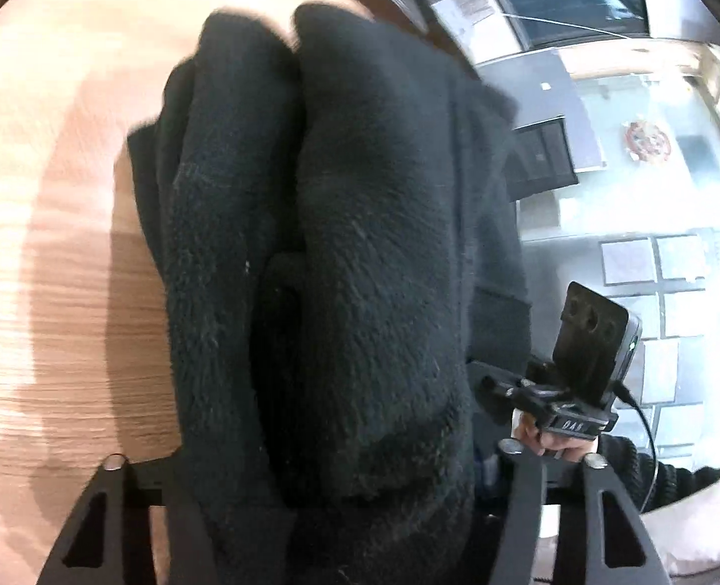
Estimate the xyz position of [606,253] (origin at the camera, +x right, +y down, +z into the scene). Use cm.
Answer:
(153.1, -26.1, 146.3)

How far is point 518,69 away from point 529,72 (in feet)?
0.267

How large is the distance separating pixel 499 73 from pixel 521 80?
17.2 centimetres

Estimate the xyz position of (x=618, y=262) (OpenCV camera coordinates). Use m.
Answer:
(1.598, -0.206, 1.412)

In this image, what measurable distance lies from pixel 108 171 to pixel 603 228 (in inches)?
84.29

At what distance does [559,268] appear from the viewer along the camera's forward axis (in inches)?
64.10

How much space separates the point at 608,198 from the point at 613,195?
0.153 ft

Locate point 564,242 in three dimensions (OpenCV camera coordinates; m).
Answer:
(1.277, -0.328, 1.612)

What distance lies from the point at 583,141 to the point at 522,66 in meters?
0.707

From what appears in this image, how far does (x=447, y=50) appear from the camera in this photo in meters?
1.029

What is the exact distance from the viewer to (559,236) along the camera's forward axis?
5.375ft

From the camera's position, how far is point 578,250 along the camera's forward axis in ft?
5.114

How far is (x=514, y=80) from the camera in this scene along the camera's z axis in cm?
157.0

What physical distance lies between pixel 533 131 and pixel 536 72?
568 mm

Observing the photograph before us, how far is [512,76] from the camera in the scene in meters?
1.570

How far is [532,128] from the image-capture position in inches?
58.07

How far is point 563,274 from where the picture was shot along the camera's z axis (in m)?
1.613

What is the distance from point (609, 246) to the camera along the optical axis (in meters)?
1.454
